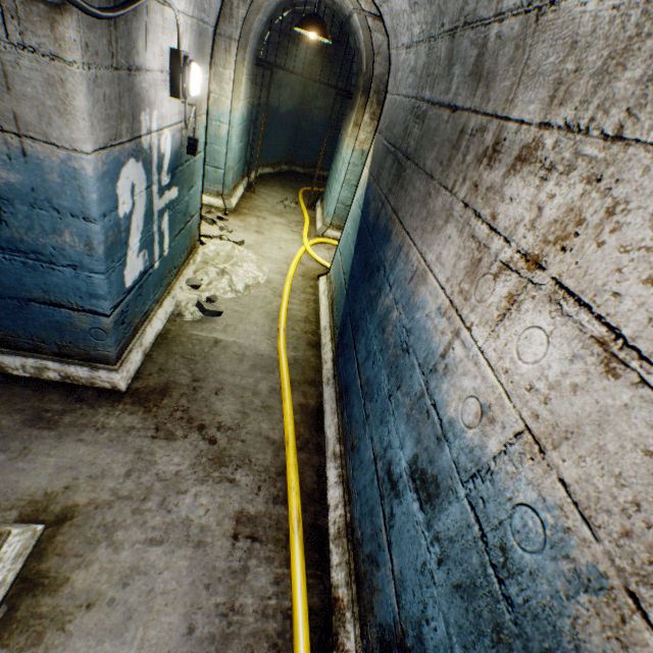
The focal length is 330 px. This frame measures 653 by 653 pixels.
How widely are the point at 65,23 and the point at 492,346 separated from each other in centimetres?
201

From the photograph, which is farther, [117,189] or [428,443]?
[117,189]

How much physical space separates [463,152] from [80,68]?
67.2 inches

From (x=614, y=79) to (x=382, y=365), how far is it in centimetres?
151

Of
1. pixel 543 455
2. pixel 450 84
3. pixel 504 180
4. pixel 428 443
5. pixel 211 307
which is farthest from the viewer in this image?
pixel 211 307

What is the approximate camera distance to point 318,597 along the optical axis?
1.79 m

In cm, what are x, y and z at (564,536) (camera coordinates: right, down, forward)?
(55, 48, 75)

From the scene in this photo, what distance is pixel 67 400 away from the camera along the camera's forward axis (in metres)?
2.24

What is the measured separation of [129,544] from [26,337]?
1.51 m

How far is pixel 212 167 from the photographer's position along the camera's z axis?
5.27m

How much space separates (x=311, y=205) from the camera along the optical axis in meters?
7.23

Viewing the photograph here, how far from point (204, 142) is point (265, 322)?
6.65ft

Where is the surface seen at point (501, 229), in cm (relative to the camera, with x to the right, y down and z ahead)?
(63, -35, 118)

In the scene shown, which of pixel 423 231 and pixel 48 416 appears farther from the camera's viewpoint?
pixel 48 416

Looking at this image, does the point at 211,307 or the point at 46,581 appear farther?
the point at 211,307

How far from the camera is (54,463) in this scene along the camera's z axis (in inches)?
75.7

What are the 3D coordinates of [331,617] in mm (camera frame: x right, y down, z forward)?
(24, 1537, 1723)

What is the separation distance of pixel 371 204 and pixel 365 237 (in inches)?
12.3

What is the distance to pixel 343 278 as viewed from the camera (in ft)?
11.6

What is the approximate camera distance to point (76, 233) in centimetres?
176

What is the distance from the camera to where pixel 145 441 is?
7.13 ft

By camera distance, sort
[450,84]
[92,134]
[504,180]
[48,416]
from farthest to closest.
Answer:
[48,416], [450,84], [92,134], [504,180]

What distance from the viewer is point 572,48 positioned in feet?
3.14
